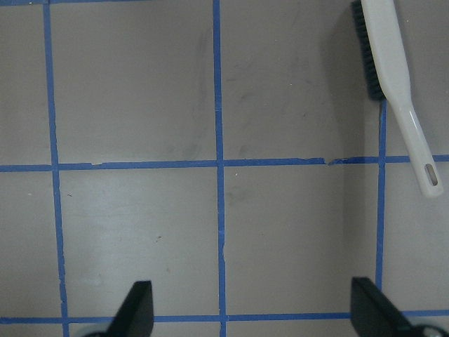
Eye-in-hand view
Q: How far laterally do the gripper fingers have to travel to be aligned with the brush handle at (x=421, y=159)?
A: right: 228 mm
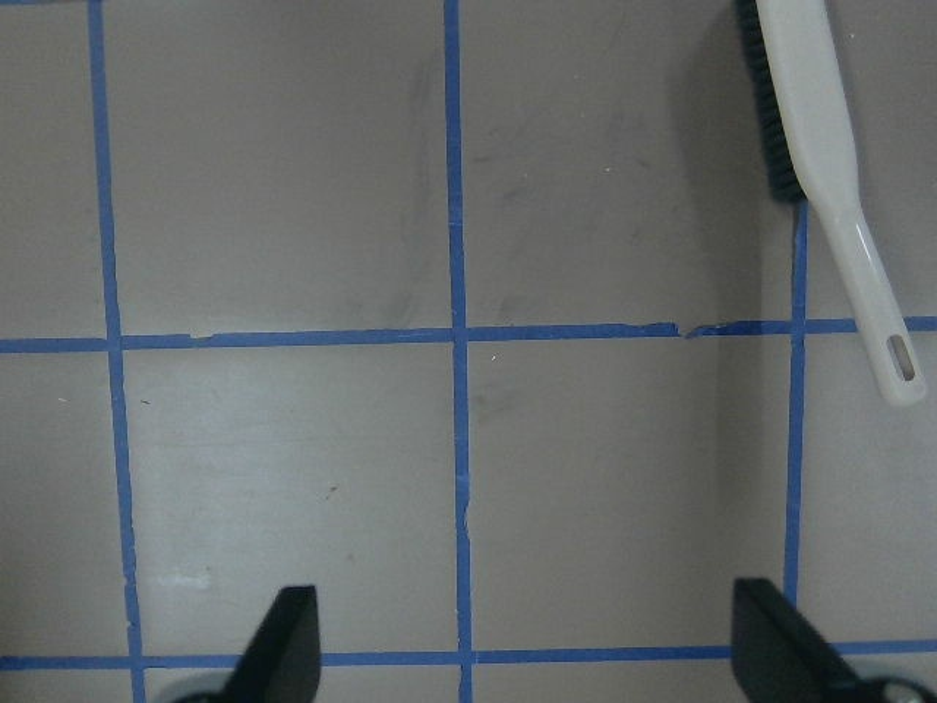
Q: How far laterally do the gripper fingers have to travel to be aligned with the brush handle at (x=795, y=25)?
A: right: 183 mm
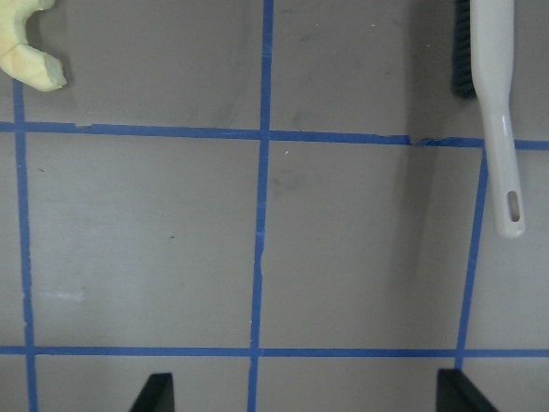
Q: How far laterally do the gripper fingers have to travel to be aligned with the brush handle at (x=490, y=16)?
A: right: 186 mm
